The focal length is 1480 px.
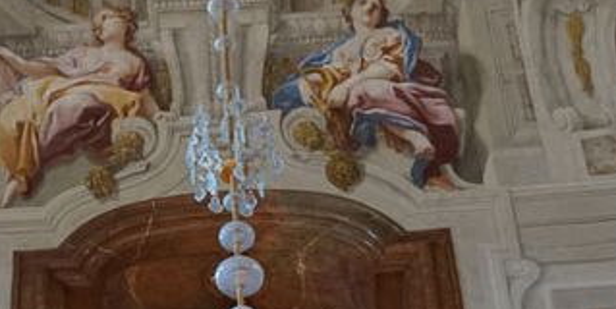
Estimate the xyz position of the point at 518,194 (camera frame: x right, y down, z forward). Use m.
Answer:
(1.41, 0.27, 10.13)

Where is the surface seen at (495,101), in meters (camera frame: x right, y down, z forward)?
(1.35, -0.39, 10.89)

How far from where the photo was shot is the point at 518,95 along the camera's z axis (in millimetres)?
10886

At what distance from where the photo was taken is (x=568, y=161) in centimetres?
1037

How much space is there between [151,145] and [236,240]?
4274 millimetres

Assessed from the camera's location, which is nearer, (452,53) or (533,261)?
(533,261)

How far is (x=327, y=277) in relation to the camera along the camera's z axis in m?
10.7

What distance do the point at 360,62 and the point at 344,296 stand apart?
5.63ft

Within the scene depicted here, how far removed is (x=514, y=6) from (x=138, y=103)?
291 cm

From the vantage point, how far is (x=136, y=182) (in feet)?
33.7

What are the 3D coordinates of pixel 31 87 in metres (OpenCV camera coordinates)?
(-2.02, -0.49, 10.69)

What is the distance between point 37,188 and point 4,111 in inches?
27.2

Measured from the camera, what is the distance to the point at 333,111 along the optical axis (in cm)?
1053

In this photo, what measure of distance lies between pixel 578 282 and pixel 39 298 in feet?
11.4

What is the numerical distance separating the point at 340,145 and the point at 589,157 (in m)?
1.70

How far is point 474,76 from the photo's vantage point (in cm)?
1110

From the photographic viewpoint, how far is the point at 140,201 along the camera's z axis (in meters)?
10.1

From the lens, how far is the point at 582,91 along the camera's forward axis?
10.7 meters

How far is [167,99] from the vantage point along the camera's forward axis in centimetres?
1115
